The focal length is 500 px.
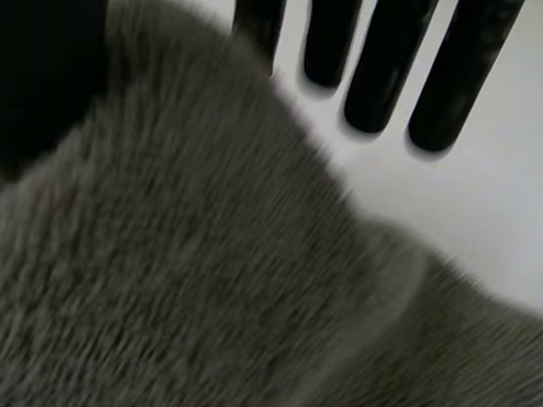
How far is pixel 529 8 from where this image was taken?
55.3 cm

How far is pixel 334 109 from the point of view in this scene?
0.45m

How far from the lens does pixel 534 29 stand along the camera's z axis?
0.52 meters

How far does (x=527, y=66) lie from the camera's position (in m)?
0.48

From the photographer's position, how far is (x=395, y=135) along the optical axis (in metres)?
0.43

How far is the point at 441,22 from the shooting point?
0.52 metres

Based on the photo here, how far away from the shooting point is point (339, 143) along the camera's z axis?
1.409 feet
